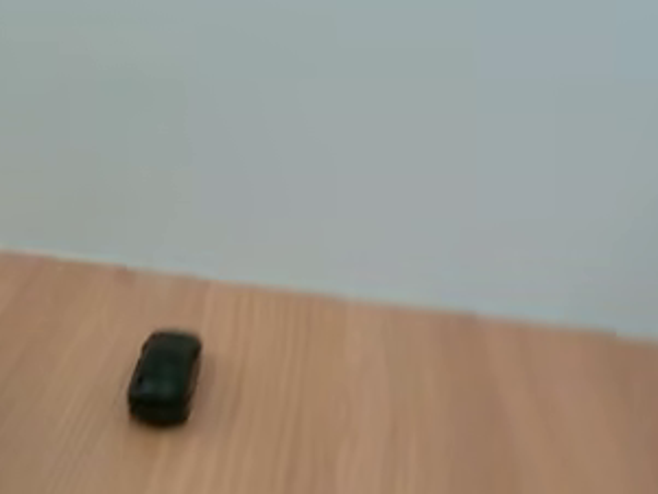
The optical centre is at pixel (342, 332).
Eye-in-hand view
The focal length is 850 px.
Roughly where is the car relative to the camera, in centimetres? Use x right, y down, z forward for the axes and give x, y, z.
-8.0, 2.0, 38.2

